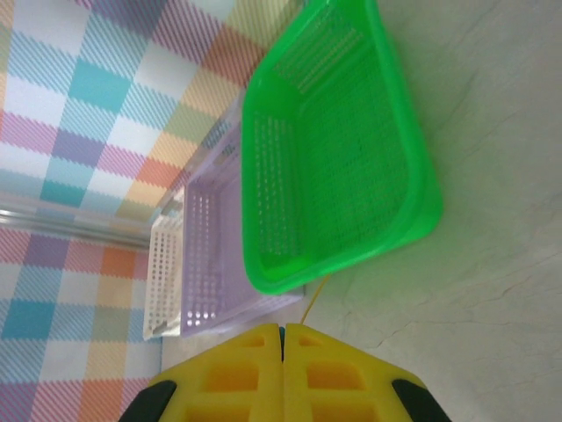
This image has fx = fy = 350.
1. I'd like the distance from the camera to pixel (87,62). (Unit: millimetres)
571 mm.
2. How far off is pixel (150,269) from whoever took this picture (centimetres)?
83.8 cm.
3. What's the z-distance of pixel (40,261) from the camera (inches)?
33.7 in.
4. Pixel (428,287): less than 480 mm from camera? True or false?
True.
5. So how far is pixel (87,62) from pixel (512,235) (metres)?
0.647 m.
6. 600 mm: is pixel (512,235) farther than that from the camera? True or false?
False.
